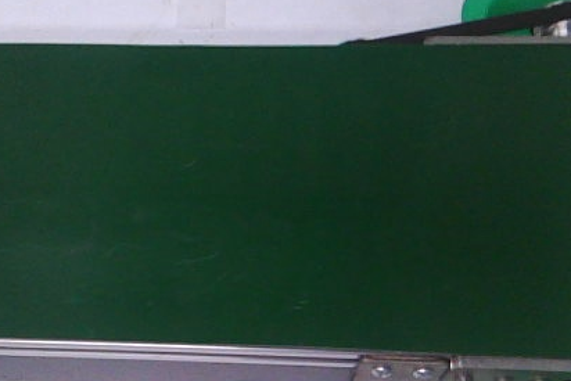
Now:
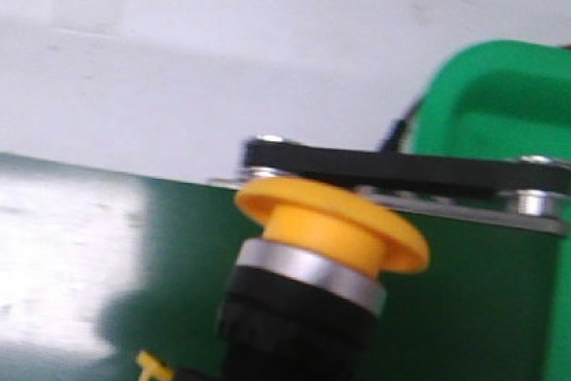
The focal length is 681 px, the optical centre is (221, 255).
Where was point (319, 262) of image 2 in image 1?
out of view
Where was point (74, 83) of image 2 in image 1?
hidden
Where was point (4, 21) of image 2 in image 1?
[144, 30]
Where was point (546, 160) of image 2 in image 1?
[561, 4]
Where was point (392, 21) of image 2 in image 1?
out of view
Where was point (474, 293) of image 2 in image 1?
[528, 92]
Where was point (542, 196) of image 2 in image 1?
[565, 26]
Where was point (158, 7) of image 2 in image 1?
[251, 7]
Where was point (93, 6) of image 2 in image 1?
[204, 13]
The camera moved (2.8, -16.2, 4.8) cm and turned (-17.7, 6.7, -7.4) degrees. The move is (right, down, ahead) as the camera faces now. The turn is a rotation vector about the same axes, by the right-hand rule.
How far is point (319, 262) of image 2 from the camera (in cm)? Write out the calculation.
In image 1: out of view, so can't triangulate
Depth by eye ≈ 12.0 cm
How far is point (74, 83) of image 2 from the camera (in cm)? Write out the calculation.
In image 1: hidden, so can't triangulate
Depth by eye ≈ 30.0 cm
